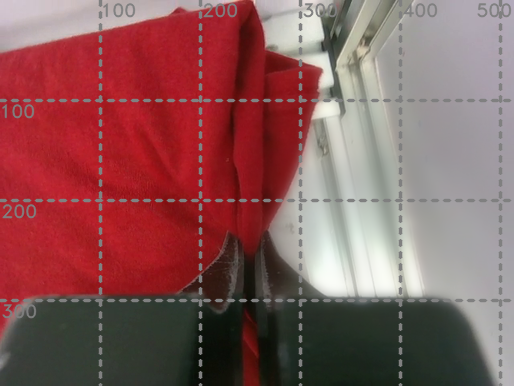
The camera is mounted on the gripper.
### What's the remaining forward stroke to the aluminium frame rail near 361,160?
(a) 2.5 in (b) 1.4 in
(a)

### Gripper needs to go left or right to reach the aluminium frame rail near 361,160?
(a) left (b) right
(b)

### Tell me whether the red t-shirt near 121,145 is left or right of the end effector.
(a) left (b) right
(a)

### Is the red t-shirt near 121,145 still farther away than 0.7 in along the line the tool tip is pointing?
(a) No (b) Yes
(b)

